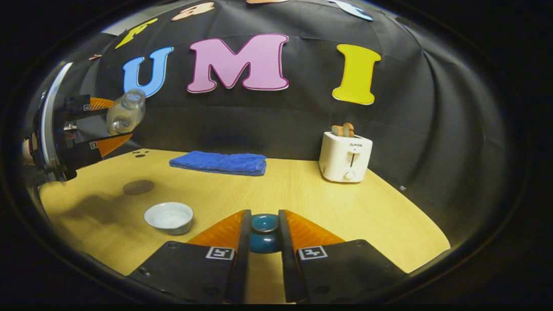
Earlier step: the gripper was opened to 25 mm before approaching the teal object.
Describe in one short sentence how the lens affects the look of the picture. The wide fisheye lens bends straight lines and leaves dark, rounded edges around the view.
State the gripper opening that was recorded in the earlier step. The gripper was opened to 25 mm.
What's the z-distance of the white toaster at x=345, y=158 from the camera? 42.1 centimetres or so.
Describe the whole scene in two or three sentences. A light wooden table stands in front of a black fabric backdrop decorated with large colourful letters. On the table are a blue cloth, a white toaster and a small white bowl, while a gripper with orange fingers is at a teal object in the foreground. Another gripper on the left is holding a clear glass container.
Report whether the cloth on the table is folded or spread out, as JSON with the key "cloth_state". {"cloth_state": "folded"}
